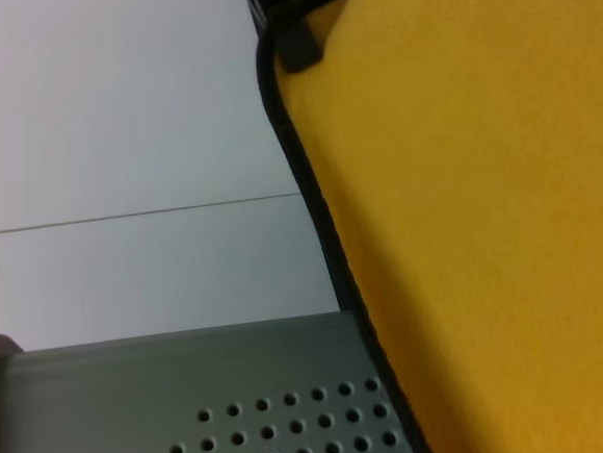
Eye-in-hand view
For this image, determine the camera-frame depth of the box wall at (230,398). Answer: 214 mm
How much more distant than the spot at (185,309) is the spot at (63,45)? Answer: 166 mm
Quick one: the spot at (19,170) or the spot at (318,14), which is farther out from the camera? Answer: the spot at (19,170)
